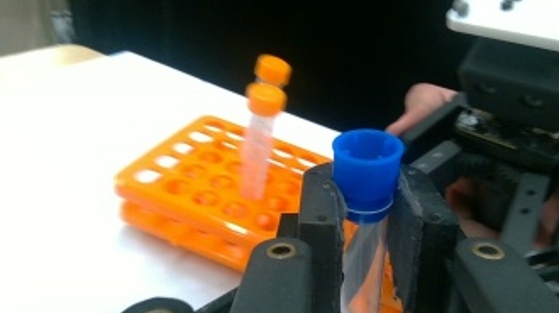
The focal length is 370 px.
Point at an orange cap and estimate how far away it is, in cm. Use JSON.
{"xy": [266, 97], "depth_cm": 20.9}
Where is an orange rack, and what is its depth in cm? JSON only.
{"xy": [185, 205], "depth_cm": 24.2}
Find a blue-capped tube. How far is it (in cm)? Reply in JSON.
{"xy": [366, 149], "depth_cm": 10.8}
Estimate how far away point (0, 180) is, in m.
0.28
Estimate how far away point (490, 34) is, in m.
0.13
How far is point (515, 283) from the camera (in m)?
0.06
